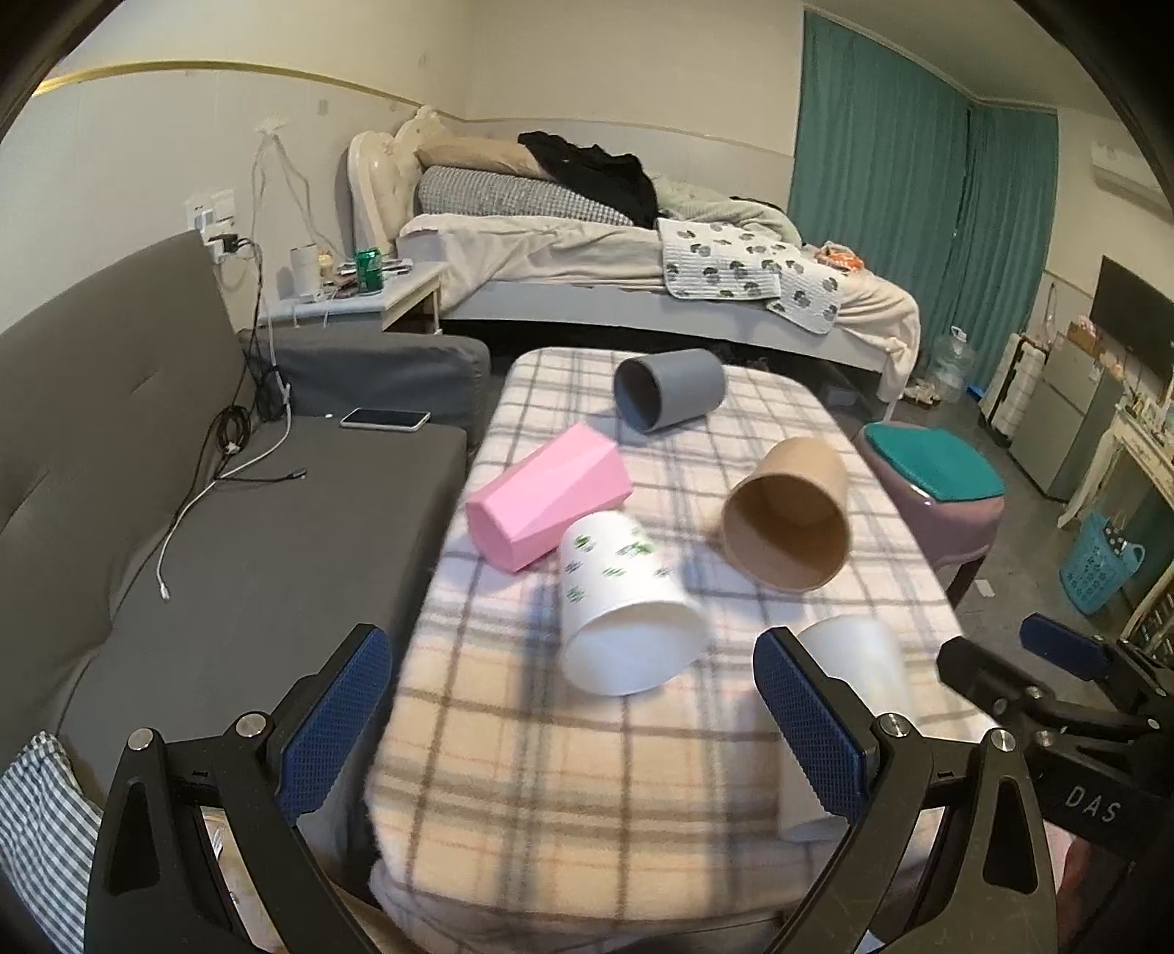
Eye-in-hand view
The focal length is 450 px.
If the camera were pointing due north, would the phone at pixel (384,419) be west or east of the grey cup at pixel (668,387)?
Options: west | east
=> west
Splitting the picture with one vertical line so the grey cup at pixel (668,387) and the phone at pixel (384,419) land on different sides, which side gets the grey cup at pixel (668,387): left or right?
Options: left | right
=> right
A card covers exactly one half of the image, left or right. Which half must it be if the brown cup at pixel (793,514) is showing?
Options: right | left
=> left
Someone meant to say 'the right one' of the pink faceted cup at pixel (551,496) and the brown cup at pixel (793,514), as the camera sees them, but said 'the left one' by mistake. Which did they intend, the pink faceted cup at pixel (551,496) or the brown cup at pixel (793,514)?
Options: the brown cup | the pink faceted cup
=> the brown cup
